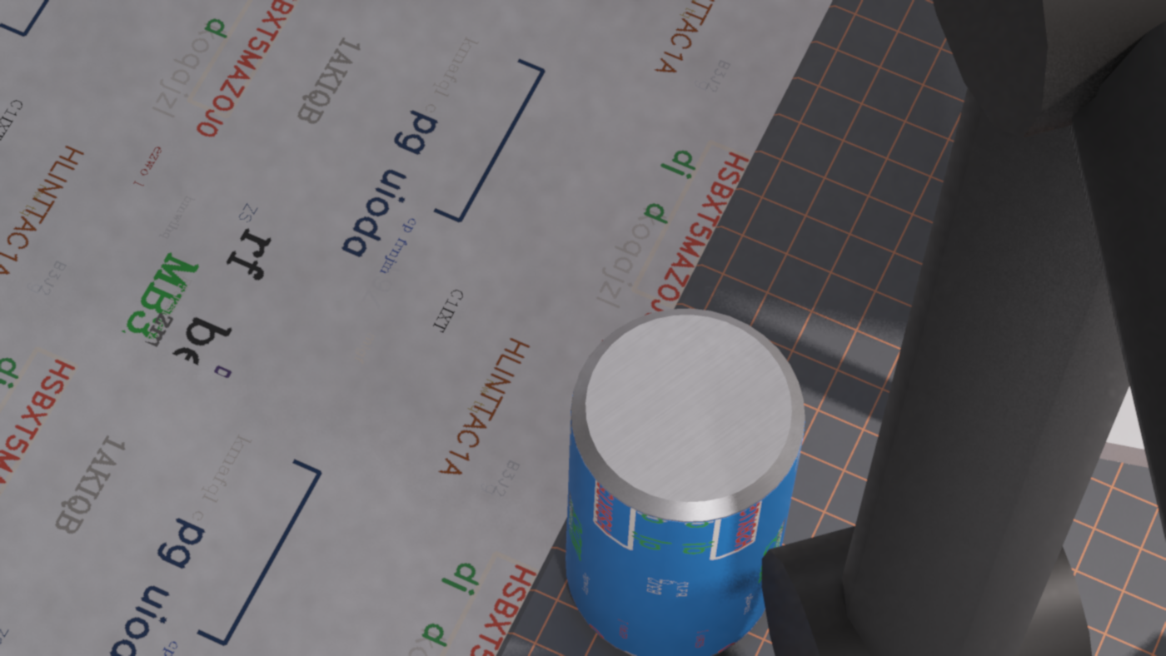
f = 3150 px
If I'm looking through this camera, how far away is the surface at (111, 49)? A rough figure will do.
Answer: 1.9 m
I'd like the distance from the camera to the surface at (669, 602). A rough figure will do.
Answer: 0.9 m
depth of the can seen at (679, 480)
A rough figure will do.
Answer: 0.9 m
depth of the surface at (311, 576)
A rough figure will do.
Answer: 1.7 m
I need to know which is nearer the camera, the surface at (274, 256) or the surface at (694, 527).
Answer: The surface at (694, 527)
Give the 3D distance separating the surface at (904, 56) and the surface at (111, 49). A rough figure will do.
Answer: 0.9 m
